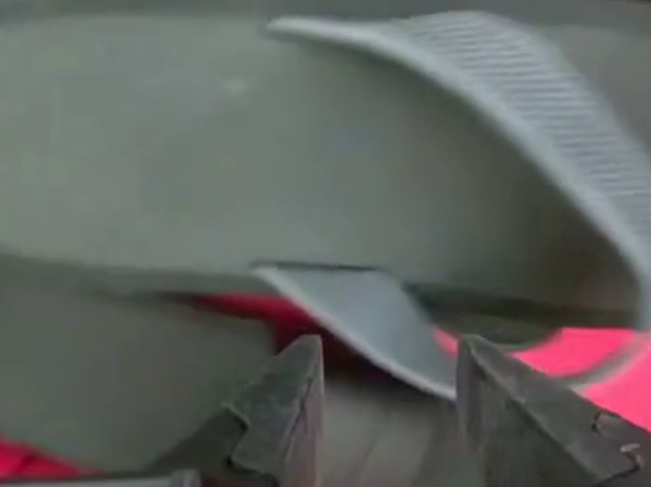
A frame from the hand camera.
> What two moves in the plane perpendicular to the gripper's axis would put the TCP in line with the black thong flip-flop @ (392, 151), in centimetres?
right: 0.4 centimetres / up: 2.9 centimetres
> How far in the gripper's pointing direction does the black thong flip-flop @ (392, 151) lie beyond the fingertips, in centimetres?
5.6 centimetres
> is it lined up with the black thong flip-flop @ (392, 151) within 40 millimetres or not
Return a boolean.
true
